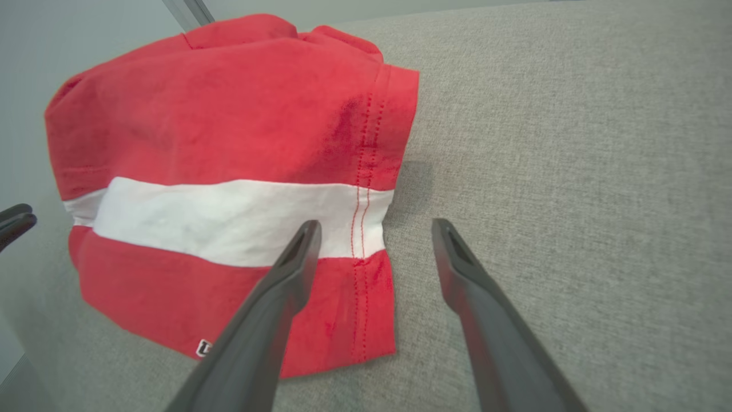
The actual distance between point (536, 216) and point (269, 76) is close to 14 cm.
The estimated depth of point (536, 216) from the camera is 13 cm.
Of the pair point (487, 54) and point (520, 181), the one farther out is point (487, 54).
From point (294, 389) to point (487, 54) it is 25 cm.
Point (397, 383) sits 12 cm from the camera.
